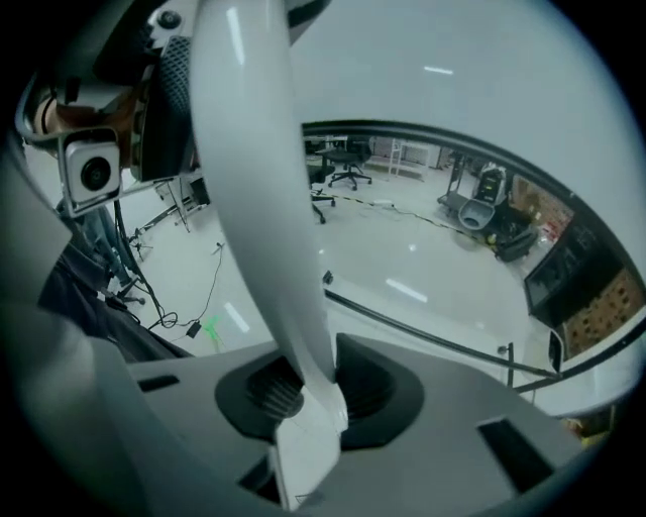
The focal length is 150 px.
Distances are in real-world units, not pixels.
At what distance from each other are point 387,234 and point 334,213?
617 millimetres

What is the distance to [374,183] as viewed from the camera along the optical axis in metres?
2.233

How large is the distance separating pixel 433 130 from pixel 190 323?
138.0cm

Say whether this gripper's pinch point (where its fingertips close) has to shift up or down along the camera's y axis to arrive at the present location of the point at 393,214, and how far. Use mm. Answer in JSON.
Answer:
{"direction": "up", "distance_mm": 500}

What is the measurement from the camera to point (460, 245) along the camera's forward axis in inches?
44.18

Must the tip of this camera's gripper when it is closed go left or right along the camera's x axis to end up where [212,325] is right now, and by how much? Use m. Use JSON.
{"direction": "left", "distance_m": 0.687}

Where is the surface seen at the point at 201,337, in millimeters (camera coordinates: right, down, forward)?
(-749, 516, 743)

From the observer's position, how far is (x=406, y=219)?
1455 mm

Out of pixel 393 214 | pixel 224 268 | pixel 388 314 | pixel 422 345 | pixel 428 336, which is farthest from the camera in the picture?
pixel 393 214

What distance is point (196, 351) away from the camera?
0.676 m

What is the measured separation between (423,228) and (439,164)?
3.574m

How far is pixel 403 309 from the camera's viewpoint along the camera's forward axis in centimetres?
81.1

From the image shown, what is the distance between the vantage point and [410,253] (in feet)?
3.656

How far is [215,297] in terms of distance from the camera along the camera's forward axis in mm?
961

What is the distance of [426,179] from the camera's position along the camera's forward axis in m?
2.388

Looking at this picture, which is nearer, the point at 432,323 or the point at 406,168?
the point at 432,323

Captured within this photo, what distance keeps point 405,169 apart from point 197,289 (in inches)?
141.57

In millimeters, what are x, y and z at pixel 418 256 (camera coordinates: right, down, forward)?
(772, 11, 1084)

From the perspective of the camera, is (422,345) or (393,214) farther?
(393,214)

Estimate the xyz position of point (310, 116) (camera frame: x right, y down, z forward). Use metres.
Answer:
(-0.014, -0.183, 0.160)

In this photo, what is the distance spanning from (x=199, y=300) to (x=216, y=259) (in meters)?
0.442

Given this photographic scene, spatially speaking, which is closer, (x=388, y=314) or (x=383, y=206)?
(x=388, y=314)

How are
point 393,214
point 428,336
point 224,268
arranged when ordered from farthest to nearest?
point 393,214, point 224,268, point 428,336

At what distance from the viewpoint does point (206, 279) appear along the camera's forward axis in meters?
1.091

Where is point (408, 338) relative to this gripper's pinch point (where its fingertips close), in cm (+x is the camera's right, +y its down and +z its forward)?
(46.7, 38.4, 57.1)

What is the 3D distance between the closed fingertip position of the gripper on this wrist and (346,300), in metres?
0.367

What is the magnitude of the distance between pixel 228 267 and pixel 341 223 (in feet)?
3.649
